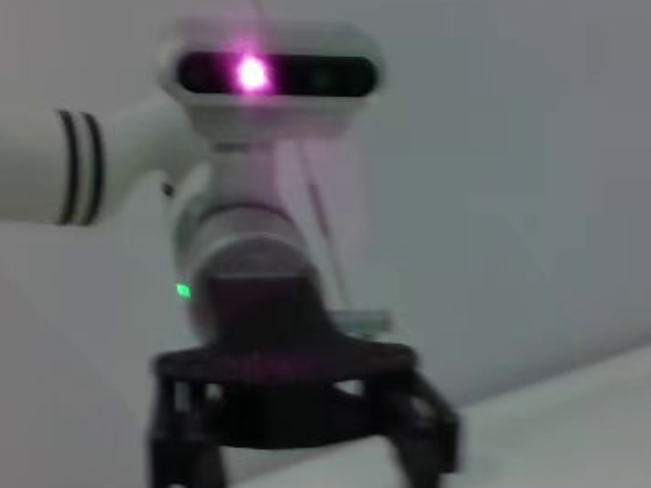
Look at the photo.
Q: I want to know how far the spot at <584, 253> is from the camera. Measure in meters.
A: 0.926
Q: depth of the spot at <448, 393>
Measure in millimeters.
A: 922
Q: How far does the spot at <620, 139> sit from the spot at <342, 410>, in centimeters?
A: 56.8
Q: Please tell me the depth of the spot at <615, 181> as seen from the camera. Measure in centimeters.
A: 92.3
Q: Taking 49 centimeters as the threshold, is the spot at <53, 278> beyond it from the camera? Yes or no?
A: Yes
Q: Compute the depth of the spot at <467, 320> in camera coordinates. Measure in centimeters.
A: 91.7
